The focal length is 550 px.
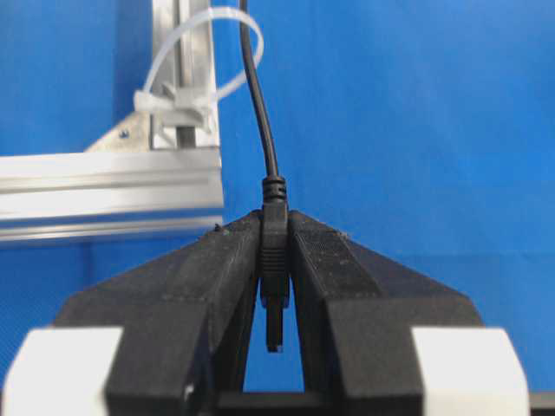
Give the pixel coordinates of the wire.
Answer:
[257,95]

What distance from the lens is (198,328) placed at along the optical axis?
0.07 metres

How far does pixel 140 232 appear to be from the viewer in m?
0.24

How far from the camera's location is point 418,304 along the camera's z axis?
0.239ft

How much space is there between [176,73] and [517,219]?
0.18m

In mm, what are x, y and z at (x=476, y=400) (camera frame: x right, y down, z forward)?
(23, 22, 60)

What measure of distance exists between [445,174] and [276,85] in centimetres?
10.0

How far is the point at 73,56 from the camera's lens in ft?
0.97

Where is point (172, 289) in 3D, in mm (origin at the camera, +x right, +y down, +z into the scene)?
(-14, 12, 80)

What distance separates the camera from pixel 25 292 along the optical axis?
0.762ft

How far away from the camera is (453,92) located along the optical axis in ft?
1.01

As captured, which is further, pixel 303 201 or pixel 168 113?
pixel 303 201

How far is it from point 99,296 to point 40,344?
11 mm

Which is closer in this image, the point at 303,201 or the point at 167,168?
the point at 167,168

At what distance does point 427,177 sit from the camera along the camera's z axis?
0.28 meters

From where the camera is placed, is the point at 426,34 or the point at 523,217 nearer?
the point at 523,217

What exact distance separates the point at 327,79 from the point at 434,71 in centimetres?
6.4

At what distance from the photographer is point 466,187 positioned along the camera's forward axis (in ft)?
0.91
